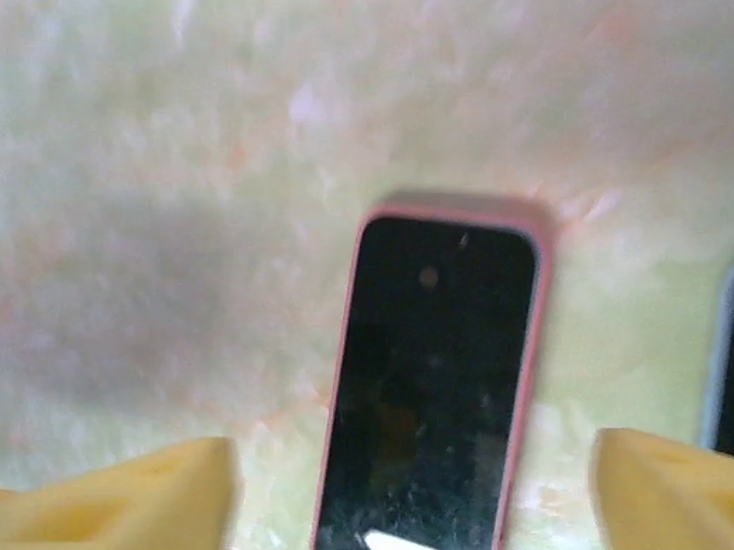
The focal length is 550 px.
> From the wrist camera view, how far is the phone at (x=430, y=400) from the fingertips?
I estimate 109mm.
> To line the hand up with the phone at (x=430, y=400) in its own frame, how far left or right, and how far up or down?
Go 7mm to the right and 63mm down.
